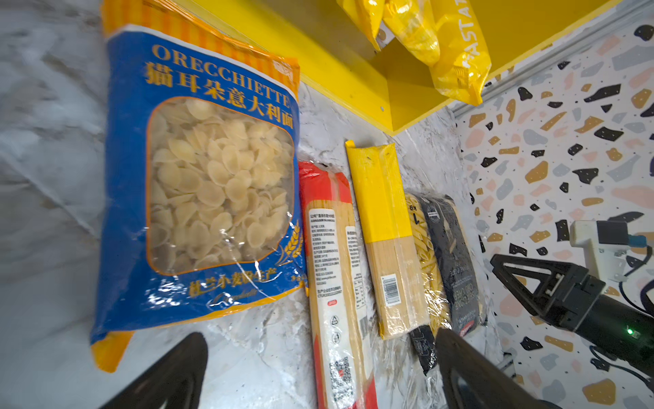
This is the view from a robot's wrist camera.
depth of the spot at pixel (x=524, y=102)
The camera is 683 mm from the spot at pixel (x=524, y=102).
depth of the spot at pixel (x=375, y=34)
The camera is 186 mm from the spot at pixel (x=375, y=34).
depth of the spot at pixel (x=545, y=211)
The camera is 618 mm from the spot at pixel (x=545, y=211).
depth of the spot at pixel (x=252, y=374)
The camera is 208 mm from the spot at pixel (x=252, y=374).
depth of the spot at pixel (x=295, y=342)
The camera is 241 mm from the spot at pixel (x=295, y=342).
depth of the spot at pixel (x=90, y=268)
The camera is 158 mm from the spot at pixel (x=90, y=268).
